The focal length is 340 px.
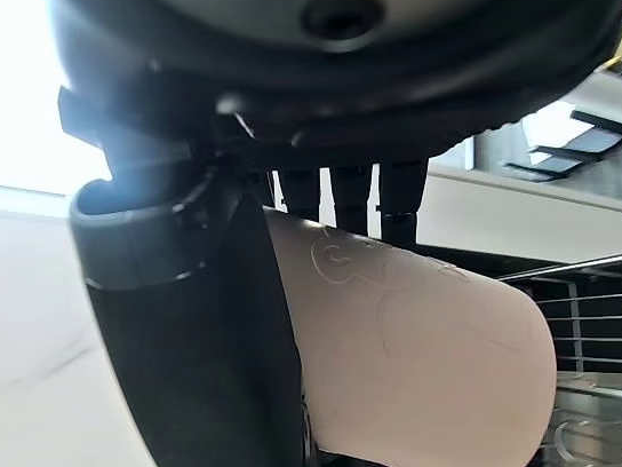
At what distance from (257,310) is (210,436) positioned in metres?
0.03

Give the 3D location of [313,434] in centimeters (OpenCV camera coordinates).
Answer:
(0.1, 5.2, 8.6)

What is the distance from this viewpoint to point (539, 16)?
0.05 metres

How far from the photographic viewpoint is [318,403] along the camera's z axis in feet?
0.28

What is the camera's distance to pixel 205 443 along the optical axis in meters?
0.06

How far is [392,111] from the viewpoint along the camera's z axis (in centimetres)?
5.3

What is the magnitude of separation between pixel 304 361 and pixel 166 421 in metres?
0.04

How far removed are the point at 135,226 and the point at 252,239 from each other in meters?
0.02

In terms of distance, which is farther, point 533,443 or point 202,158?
point 533,443

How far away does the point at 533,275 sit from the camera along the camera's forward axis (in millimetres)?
366

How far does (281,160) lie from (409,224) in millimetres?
90

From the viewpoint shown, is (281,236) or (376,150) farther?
(281,236)

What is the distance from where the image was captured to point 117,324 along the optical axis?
0.05 meters

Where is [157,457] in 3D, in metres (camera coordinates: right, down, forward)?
(-0.029, 0.043, 0.062)

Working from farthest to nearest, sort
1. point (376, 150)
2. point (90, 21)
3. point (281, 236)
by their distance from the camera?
point (281, 236) > point (376, 150) > point (90, 21)

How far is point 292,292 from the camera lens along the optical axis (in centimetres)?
8.8

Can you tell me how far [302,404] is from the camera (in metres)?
0.08

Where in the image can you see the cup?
[415, 350]
